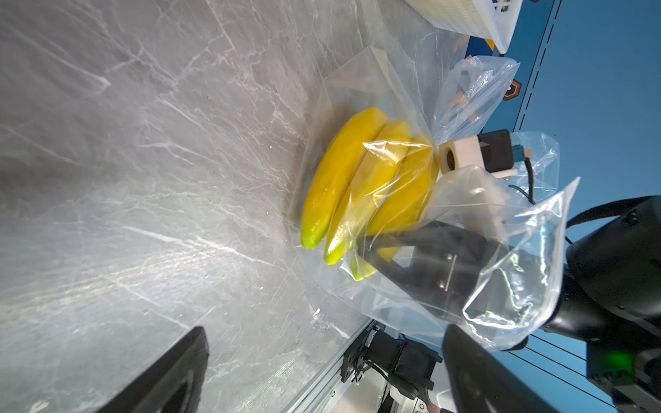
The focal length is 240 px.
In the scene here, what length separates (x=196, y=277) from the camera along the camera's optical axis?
170 mm

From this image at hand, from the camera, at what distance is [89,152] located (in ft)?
0.357

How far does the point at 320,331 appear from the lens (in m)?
0.354

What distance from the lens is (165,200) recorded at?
140 mm

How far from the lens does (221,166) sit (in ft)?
0.531

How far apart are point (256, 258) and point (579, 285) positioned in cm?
25.7

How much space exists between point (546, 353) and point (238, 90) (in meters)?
0.904

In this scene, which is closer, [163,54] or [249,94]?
[163,54]

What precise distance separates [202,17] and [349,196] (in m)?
0.143

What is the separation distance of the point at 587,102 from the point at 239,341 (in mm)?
775

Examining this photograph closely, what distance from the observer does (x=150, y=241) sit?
0.140m

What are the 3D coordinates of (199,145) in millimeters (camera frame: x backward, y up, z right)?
(-146, 35, -80)

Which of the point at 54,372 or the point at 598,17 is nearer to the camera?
the point at 54,372

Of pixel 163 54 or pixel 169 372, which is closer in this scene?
pixel 169 372

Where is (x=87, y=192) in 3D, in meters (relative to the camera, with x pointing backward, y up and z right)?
(-0.112, 0.006, -0.114)

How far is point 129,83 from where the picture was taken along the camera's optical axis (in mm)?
113

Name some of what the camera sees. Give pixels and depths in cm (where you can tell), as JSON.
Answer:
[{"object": "clear plastic zip-top bag", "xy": [363, 88]}, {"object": "yellow bananas", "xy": [336, 177], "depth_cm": 19.8}]

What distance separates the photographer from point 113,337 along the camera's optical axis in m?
0.138
